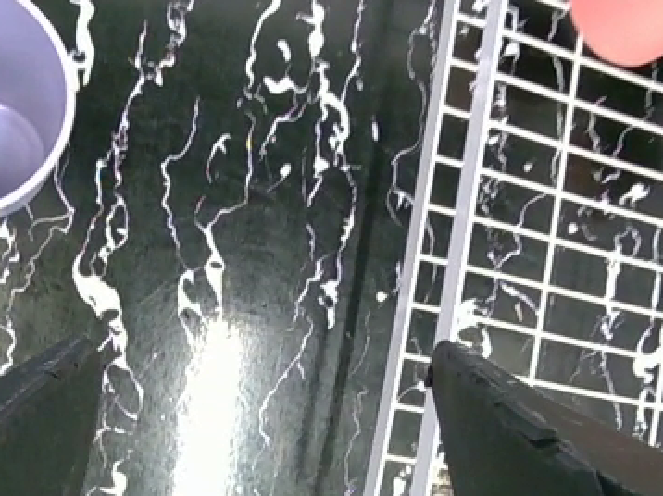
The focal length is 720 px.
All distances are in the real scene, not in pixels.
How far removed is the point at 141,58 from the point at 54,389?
301mm

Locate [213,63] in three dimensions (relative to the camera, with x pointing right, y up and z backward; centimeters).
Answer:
(-6.5, 10.1, -39.3)

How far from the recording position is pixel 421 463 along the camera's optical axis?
310mm

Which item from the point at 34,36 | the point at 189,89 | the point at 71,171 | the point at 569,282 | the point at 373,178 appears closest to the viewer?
the point at 34,36

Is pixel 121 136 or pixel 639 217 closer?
pixel 121 136

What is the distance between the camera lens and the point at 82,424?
130 millimetres

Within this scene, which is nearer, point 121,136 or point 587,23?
point 121,136

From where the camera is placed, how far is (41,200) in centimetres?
35.8

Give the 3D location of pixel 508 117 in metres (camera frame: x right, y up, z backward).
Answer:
(0.108, 0.080, -0.454)

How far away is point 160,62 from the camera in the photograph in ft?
1.257

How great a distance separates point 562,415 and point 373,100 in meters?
0.336

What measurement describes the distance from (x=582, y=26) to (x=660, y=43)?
0.041 m

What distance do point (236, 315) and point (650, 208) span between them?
284 millimetres

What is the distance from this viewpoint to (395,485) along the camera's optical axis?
1.359 ft

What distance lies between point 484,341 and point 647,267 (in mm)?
129

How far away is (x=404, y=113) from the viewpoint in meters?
0.430

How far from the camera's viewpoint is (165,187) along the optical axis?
0.380m

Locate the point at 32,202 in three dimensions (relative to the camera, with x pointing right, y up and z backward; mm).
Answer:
(-152, 23, -357)

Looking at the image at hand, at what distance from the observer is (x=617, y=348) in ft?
1.544

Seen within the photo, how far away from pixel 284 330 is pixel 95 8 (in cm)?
19.9

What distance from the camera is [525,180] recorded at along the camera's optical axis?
45.3 cm

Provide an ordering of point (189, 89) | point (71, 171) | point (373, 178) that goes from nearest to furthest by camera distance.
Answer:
point (71, 171)
point (189, 89)
point (373, 178)

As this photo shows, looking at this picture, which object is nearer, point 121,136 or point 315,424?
point 121,136
